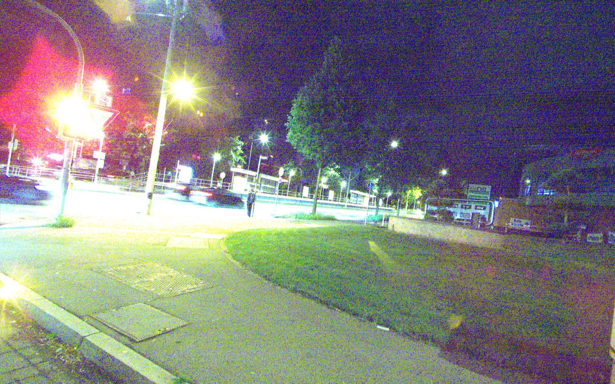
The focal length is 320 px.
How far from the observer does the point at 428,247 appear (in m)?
6.73

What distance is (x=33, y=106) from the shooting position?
41720mm

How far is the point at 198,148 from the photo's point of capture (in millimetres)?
62675

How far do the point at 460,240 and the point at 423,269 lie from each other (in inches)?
98.2

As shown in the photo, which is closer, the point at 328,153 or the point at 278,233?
the point at 278,233

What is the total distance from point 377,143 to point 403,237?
29837 mm

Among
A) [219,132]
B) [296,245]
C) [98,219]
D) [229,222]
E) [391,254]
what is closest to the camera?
[391,254]

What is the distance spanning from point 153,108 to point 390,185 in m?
36.2

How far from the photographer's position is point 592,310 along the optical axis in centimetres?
448

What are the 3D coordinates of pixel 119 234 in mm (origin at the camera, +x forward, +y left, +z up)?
(8088, 4852, -822)

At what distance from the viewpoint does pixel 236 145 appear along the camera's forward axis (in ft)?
183

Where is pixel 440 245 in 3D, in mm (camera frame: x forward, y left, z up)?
(6827, -2839, -928)

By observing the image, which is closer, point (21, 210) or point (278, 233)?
point (278, 233)

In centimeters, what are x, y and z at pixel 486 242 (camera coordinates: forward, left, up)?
(760, -426, -96)

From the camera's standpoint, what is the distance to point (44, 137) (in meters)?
42.8

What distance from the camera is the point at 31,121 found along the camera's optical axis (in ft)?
135

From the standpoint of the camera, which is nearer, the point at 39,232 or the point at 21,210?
the point at 39,232

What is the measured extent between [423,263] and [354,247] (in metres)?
1.46

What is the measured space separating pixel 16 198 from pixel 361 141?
1948 centimetres

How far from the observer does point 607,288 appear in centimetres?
532

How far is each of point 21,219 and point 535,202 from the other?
2311 inches

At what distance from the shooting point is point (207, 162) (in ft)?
194

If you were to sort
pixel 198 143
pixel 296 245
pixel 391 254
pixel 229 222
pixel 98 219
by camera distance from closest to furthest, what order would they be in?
pixel 391 254 < pixel 296 245 < pixel 98 219 < pixel 229 222 < pixel 198 143
